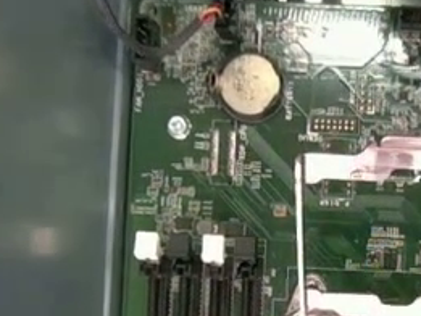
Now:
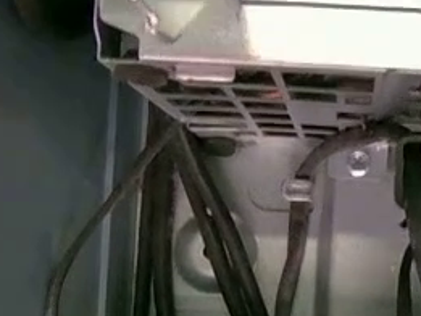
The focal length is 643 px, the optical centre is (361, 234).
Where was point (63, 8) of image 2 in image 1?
out of view
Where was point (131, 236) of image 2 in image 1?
out of view
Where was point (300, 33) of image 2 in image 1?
out of view
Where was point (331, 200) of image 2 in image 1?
out of view
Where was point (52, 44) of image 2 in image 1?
out of view
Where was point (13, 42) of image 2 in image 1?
out of view
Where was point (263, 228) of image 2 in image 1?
out of view
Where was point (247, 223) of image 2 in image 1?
out of view
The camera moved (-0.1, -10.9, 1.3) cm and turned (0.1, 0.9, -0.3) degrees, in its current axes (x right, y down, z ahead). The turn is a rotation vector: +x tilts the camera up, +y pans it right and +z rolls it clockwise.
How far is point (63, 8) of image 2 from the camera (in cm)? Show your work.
Match in image 1: out of view, so can't triangulate
Estimated depth ≈ 14.3 cm
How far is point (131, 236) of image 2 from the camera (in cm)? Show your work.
Match in image 1: out of view, so can't triangulate
Estimated depth ≈ 21.3 cm
